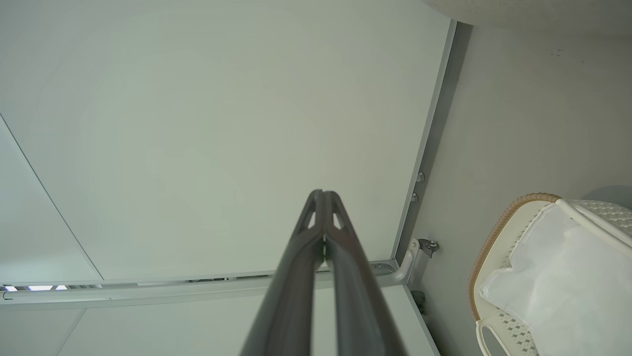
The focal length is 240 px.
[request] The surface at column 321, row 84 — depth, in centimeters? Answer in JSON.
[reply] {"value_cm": 66.7}
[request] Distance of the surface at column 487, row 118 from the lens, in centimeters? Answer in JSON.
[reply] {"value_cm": 62.7}
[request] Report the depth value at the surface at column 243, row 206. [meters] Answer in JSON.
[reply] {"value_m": 0.828}
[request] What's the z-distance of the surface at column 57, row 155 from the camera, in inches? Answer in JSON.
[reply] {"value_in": 24.9}
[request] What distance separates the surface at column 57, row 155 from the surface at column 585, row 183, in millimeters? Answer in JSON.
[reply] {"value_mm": 1212}
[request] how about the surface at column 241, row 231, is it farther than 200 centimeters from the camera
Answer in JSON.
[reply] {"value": false}
